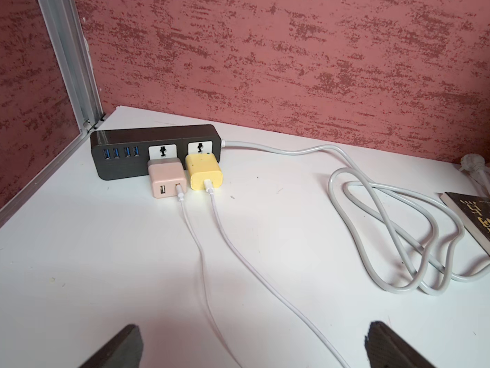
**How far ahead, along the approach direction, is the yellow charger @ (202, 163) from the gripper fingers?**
23.7 cm.

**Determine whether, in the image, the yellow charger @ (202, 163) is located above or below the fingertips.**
Above.

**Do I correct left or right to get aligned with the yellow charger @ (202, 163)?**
Left.

